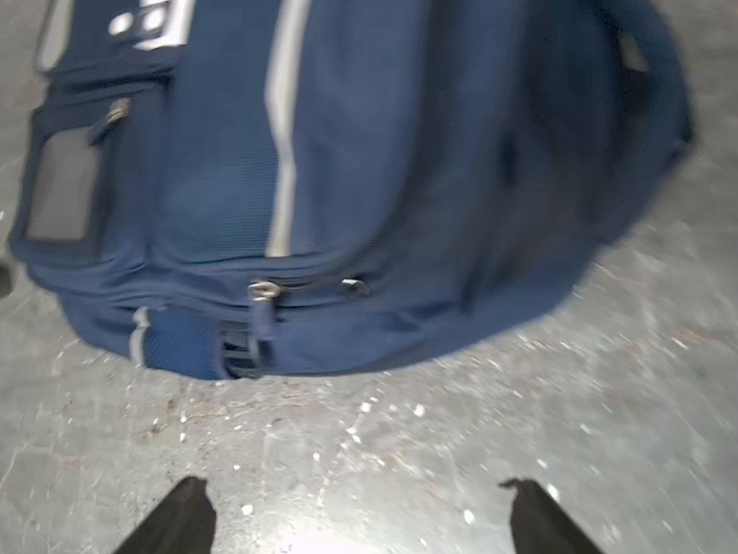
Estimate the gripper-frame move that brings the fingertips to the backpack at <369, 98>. Left 0.1 centimetres, then up 6.0 centimetres, then forward 12.6 centimetres.
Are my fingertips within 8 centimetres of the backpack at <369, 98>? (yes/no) No.
